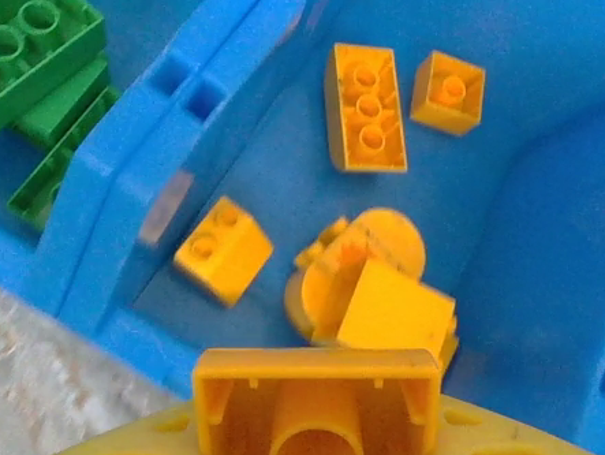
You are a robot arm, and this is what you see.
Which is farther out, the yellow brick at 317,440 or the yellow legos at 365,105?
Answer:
yellow legos
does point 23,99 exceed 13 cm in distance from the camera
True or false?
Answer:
true
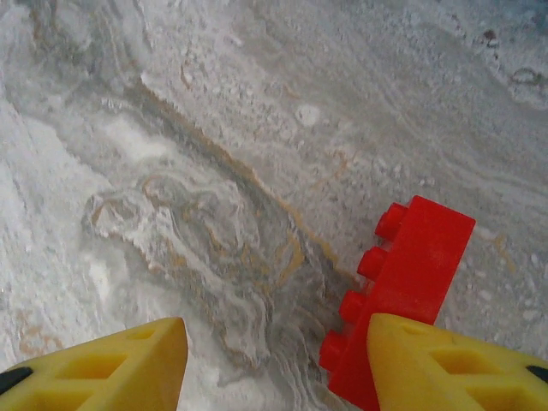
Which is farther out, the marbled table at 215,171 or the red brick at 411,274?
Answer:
marbled table
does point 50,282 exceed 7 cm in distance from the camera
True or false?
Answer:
true
